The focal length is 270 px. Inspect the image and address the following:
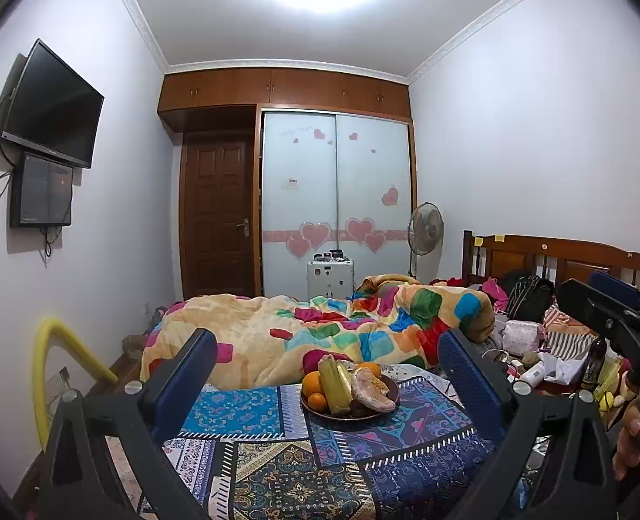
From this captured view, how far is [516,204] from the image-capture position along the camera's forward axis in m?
1.304

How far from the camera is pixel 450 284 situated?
5.304 ft

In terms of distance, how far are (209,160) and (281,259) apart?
4.842 feet

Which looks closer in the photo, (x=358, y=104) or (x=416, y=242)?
(x=416, y=242)

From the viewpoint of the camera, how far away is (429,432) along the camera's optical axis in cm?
35.8

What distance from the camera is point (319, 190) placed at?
93.37 inches

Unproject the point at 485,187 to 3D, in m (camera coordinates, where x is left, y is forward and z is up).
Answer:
(-1.158, 1.568, 0.501)

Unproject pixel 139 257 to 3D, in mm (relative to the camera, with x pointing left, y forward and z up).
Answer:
(1521, 1891, 15)

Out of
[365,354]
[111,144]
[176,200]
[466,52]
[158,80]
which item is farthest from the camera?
[176,200]

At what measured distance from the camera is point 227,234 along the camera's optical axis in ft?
9.278

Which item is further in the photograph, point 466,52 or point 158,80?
point 158,80

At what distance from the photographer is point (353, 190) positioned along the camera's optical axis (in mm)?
2414

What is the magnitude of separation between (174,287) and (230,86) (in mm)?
2241

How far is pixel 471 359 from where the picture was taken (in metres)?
0.086

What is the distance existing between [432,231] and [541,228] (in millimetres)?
973

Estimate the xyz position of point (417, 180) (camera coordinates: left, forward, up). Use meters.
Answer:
(-0.977, 2.478, 0.791)

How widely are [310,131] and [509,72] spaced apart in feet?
5.873

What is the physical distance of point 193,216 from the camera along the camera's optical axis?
2.739 metres

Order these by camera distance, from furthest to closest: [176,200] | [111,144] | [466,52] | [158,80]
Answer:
1. [176,200]
2. [158,80]
3. [466,52]
4. [111,144]

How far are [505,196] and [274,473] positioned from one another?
1823 millimetres

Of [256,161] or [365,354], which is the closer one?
[365,354]

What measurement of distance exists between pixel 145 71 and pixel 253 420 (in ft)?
8.421

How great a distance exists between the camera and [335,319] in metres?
1.224
